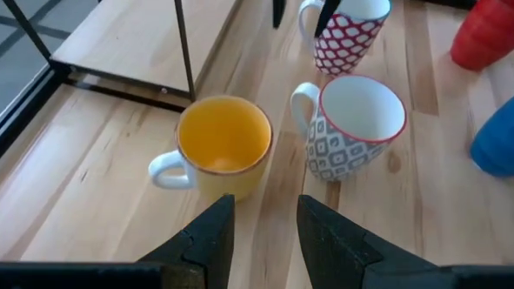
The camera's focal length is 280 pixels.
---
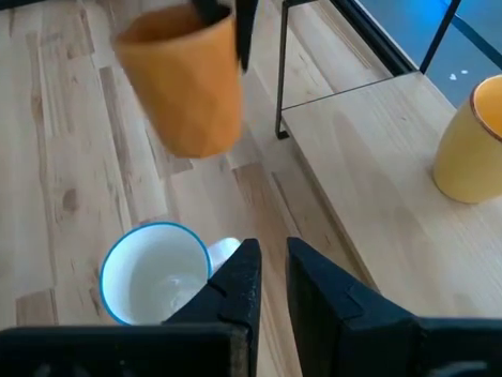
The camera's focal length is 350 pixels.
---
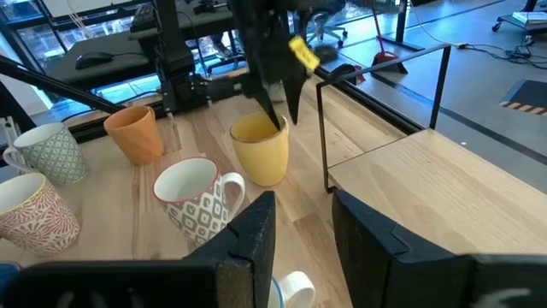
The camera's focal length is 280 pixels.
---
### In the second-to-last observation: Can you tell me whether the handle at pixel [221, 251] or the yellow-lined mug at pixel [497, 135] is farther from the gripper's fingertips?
yellow-lined mug

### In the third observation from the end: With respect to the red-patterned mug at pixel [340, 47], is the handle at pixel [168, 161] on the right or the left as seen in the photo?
left

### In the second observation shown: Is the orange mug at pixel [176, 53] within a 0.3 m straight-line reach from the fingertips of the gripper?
Yes.

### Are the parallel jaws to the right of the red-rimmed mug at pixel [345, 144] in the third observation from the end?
No.

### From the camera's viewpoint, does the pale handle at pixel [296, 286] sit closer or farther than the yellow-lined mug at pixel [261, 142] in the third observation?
closer

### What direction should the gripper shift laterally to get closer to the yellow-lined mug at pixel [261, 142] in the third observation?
left

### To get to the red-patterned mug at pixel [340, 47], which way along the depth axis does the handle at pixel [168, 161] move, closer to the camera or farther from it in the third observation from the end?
farther

